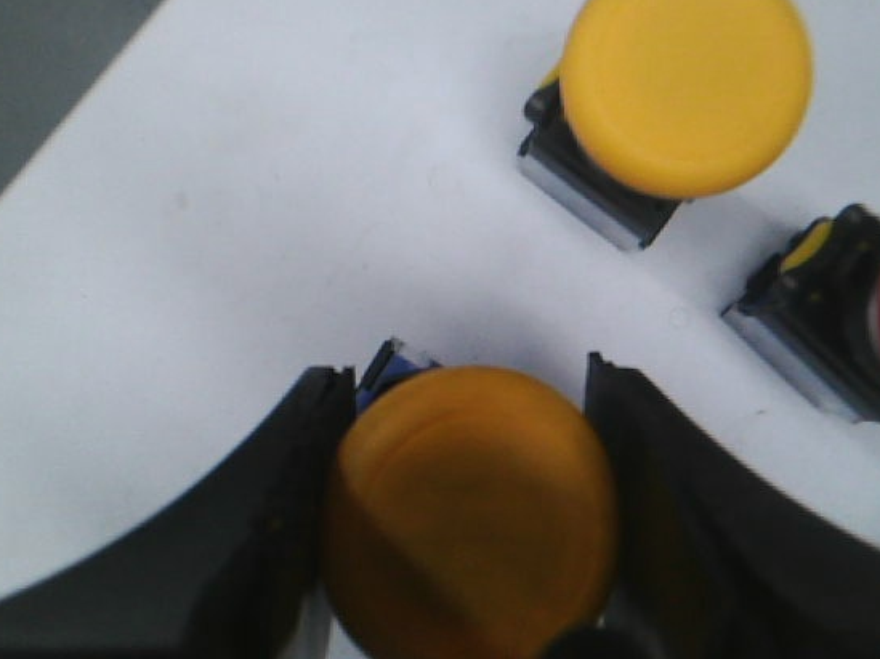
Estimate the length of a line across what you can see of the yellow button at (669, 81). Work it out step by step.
True size ~ 3.9 cm
Opposite edges: (573, 130), (799, 17)
Apparent size = sqrt((799 - 573)**2 + (130 - 17)**2) = 253 px
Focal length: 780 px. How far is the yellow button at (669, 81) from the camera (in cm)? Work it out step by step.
Distance from the camera = focal length * true size / apparent size = 780 * 3.9 / 253 = 12.0 cm
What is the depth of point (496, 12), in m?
0.20
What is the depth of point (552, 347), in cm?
19.3
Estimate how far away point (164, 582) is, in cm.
6.6
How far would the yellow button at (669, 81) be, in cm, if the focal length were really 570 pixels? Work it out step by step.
Distance from the camera = focal length * true size / apparent size = 570 * 3.9 / 253 = 8.8 cm
